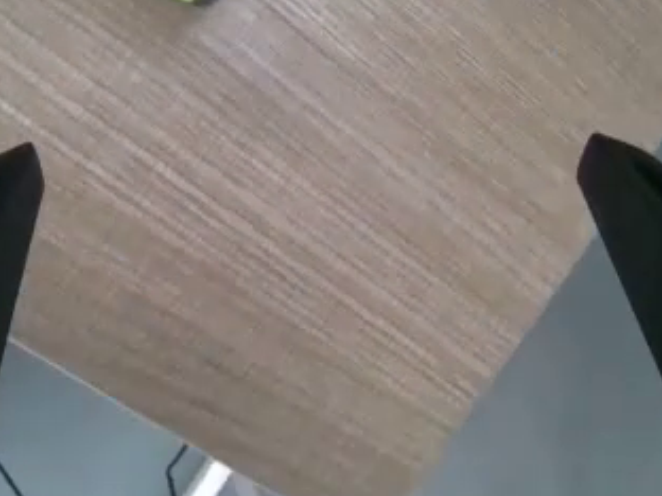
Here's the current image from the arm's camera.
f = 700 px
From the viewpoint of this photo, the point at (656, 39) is 0.29 meters away.
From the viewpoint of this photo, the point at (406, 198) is 0.28 meters away.
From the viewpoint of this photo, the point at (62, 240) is 0.24 meters away.
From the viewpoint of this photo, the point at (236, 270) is 0.26 meters away.
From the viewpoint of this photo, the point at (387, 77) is 0.26 meters away.
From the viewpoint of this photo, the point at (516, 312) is 0.29 meters away.
